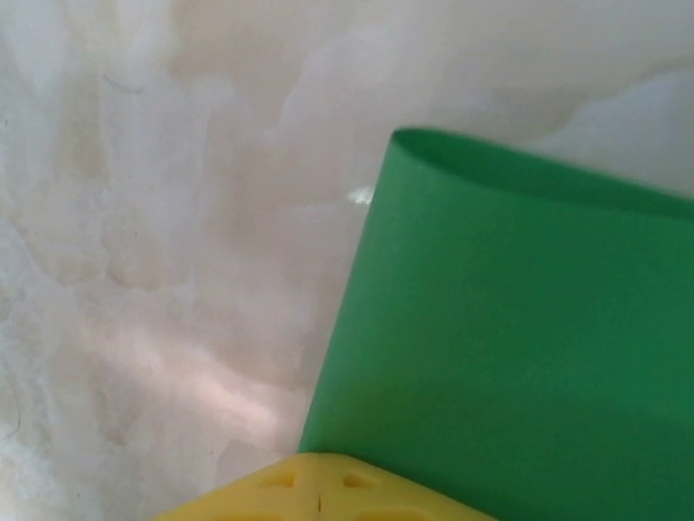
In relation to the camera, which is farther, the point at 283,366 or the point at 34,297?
the point at 34,297

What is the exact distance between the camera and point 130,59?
10.3 centimetres

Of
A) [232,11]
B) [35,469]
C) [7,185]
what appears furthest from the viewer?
[35,469]

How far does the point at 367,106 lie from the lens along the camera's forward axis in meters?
0.077

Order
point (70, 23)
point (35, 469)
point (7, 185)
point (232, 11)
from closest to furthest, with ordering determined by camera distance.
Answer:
point (232, 11) → point (70, 23) → point (7, 185) → point (35, 469)

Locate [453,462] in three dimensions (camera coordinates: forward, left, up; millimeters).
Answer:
(78, -16, -30)

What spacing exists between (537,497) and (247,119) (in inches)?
2.89

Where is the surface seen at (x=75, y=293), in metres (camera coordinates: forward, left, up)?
(0.128, 0.069, -0.008)

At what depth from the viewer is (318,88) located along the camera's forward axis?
81 mm

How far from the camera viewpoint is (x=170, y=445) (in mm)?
118

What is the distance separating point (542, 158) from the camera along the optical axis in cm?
6.6

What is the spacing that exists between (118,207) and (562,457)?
3.84 inches

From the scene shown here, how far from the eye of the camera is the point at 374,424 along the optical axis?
0.084m

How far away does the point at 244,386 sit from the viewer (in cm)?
10.1

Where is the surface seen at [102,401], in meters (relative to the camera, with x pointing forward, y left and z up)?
(0.130, 0.063, -0.036)

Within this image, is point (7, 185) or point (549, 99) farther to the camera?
point (7, 185)

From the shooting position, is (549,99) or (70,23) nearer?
(549,99)

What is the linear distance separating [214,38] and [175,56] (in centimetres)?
1.0

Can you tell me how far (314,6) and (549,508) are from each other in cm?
7.9

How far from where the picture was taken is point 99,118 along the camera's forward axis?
0.111 meters

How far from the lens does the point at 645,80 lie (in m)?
0.059

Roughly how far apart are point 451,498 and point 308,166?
5.4 centimetres

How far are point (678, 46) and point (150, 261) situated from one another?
0.315 ft
